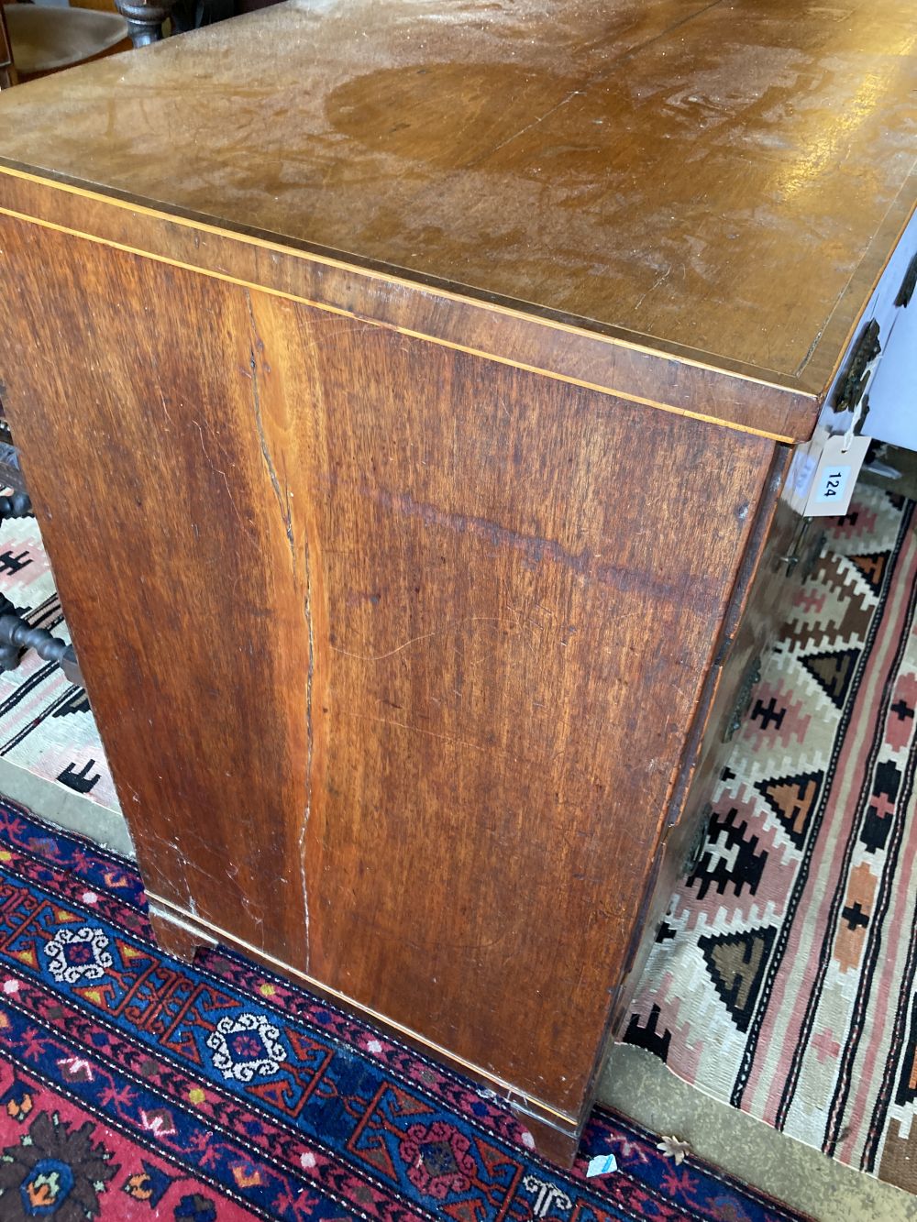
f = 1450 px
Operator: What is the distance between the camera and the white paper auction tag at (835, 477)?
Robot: 86.7 cm
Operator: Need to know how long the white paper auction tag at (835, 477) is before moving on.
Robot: 5.2 cm
